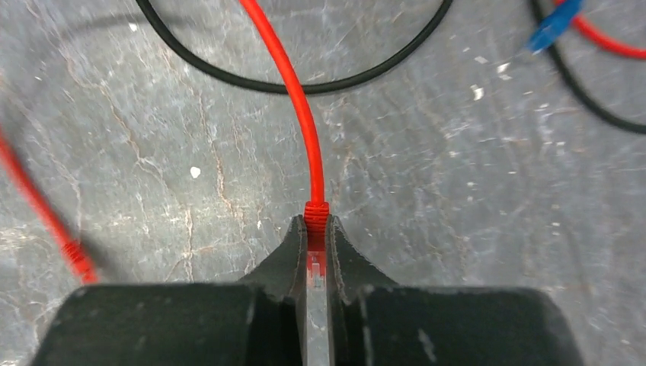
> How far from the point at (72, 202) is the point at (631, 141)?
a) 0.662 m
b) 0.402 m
b)
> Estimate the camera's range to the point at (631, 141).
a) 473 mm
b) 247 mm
b)
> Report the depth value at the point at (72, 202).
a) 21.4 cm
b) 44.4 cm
a)
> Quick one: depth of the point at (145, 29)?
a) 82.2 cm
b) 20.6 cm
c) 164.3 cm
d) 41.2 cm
b)
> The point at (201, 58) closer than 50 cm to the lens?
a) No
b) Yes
b)
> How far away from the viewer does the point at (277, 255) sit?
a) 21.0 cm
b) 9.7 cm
b)
